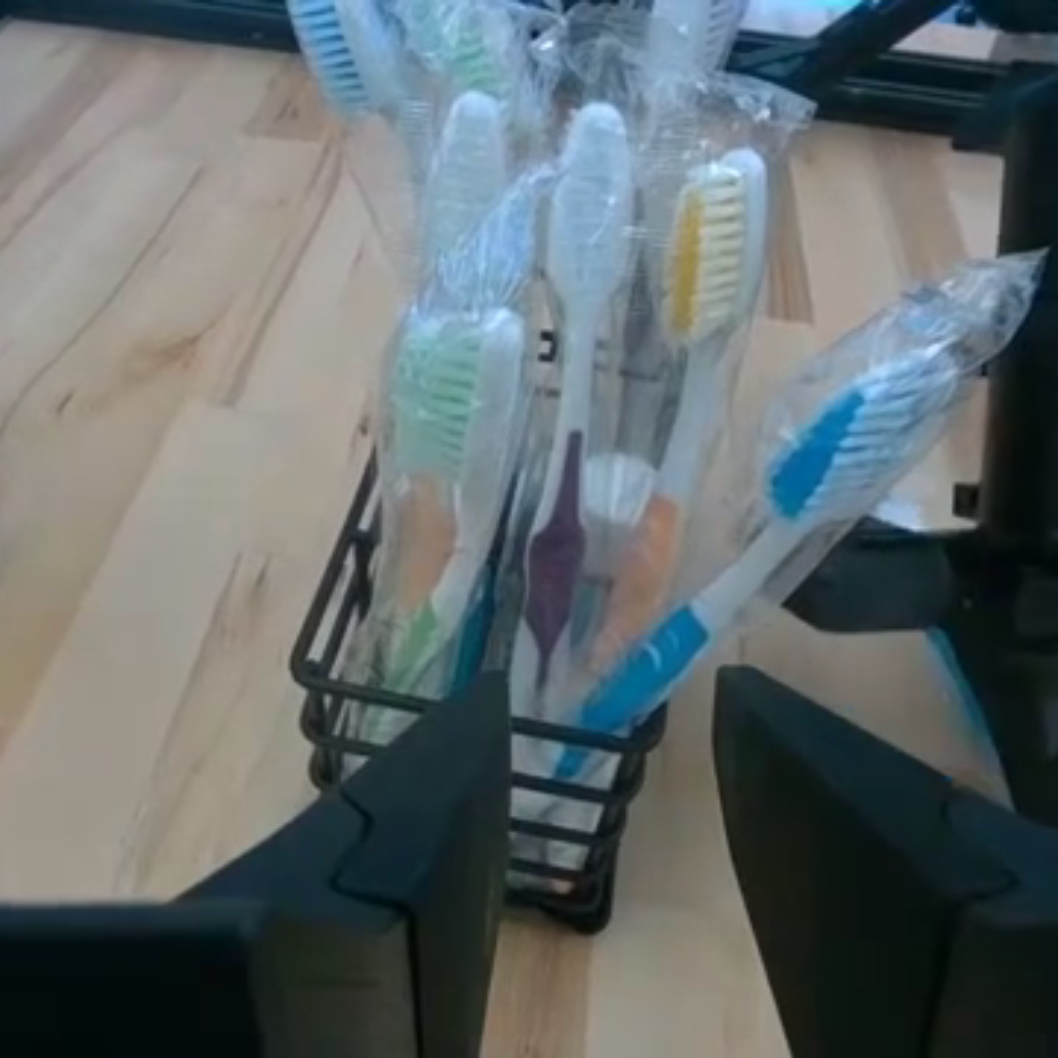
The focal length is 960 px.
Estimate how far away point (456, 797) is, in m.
0.072
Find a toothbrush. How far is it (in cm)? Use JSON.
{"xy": [592, 204], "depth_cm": 15.2}
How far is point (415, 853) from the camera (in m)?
0.064
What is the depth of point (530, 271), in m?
0.156
